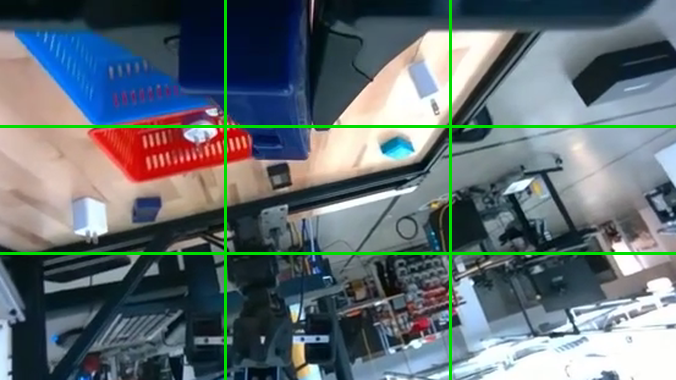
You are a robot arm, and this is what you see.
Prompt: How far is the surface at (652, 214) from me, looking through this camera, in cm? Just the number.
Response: 490.7

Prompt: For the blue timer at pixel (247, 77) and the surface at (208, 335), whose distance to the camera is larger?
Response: surface at (208, 335)

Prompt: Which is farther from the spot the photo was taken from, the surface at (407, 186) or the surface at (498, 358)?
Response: surface at (498, 358)

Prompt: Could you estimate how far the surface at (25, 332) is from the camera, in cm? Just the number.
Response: 58.9

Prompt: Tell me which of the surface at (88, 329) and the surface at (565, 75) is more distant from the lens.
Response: surface at (565, 75)

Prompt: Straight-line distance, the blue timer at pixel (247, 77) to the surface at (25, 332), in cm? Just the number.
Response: 74.8

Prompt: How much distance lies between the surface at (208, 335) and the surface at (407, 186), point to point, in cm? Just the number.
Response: 51.0

